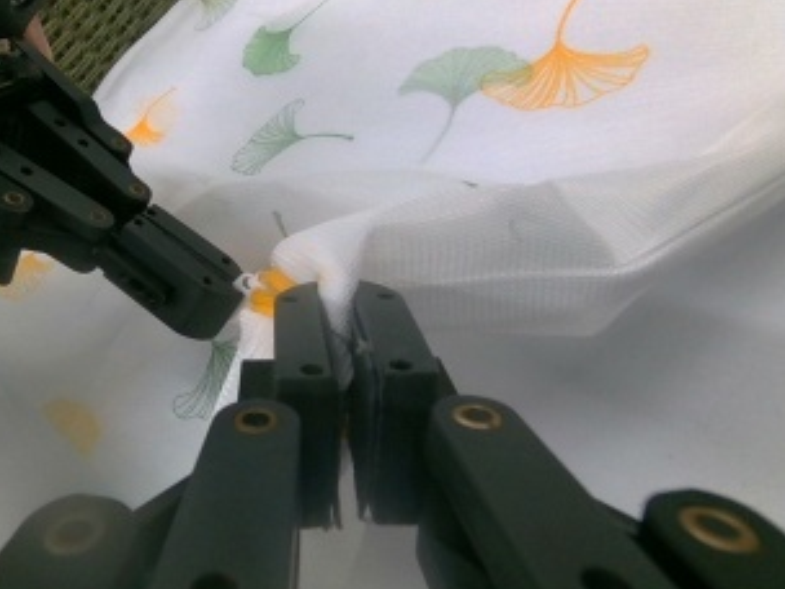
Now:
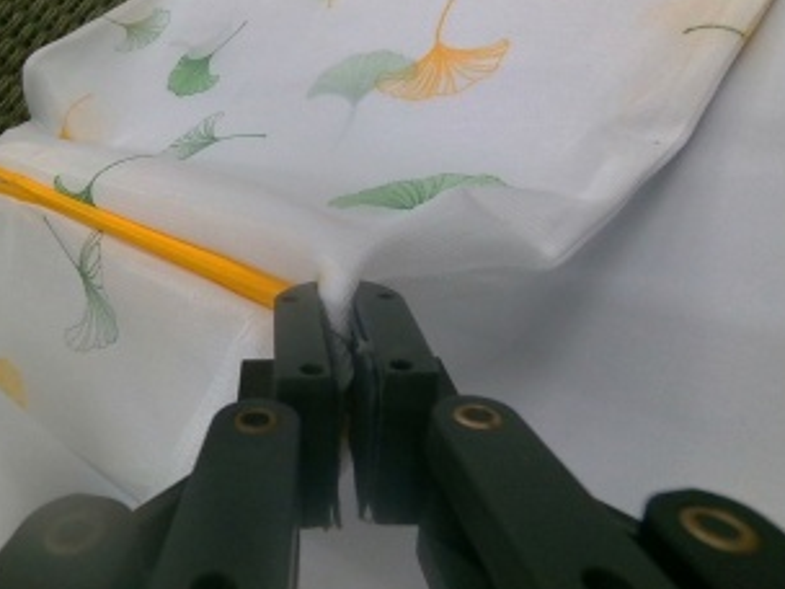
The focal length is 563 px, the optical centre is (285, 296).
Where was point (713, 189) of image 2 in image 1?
out of view
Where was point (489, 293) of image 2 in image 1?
[652, 346]
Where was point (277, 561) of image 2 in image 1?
on the gripper
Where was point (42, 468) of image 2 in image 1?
[111, 474]
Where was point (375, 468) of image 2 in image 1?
on the gripper
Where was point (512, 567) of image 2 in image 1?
on the gripper
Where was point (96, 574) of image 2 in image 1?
on the gripper
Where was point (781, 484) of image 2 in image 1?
out of view
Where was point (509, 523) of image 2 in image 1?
on the gripper
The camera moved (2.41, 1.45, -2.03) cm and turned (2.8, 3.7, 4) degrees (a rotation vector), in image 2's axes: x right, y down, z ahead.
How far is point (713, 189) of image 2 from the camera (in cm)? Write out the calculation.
In image 1: out of view, so can't triangulate
Estimated depth ≈ 15.3 cm
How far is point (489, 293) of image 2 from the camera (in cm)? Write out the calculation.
In image 1: (652, 346)
Lens distortion: small
Corrected for the turn = (652, 346) rotated by (-2.8, -3.7, -4) degrees = (607, 348)
Disparity in x = 607 − 489 = 118 px
Pixels from centre = 607 − 285 = 322 px
Depth = (focal length × move right − pixels from centre × move ahead) / disparity = (563 × 2.41 − 322 × (-2.03)) / 118 = (1356.83 − (-653.66)) / 118 = 2010.49 / 118 = 17.0 cm
